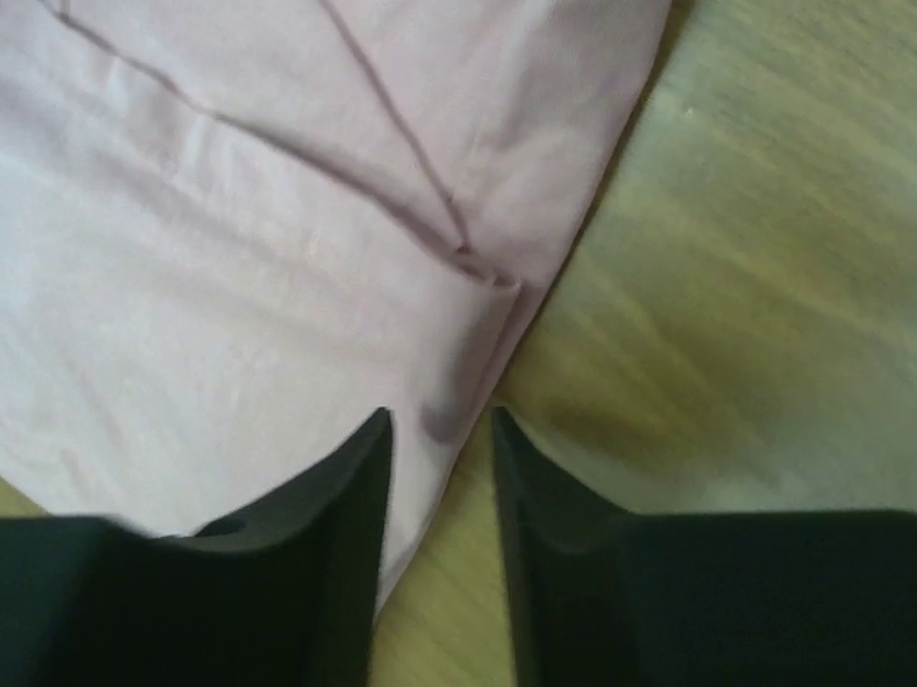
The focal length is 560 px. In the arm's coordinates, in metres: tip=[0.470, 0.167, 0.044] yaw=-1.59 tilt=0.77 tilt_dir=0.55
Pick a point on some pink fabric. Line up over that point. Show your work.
Pink fabric: pixel (291, 215)
Spot straight below the gripper: (473, 397)
Offset right in the image ≈ -0.065 m
Offset up in the image ≈ 0.053 m
Image right, in the arm's axes = (cos(yaw), sin(yaw)) = (cos(-1.59), sin(-1.59)) = (-0.019, -1.000)
Image up, in the arm's axes = (-sin(yaw), cos(yaw)) = (1.000, -0.019)
Move = offset right × image right + offset up × image up = -0.065 × (-0.019, -1.000) + 0.053 × (1.000, -0.019) = (0.054, 0.064) m
New position = tip + move = (0.470, 0.167) + (0.054, 0.064) = (0.524, 0.231) m
Length of the move = √(0.054² + 0.064²) = 0.084 m
Lined up before moving (within 0.02 m)? 0.084 ≥ 0.02, so no
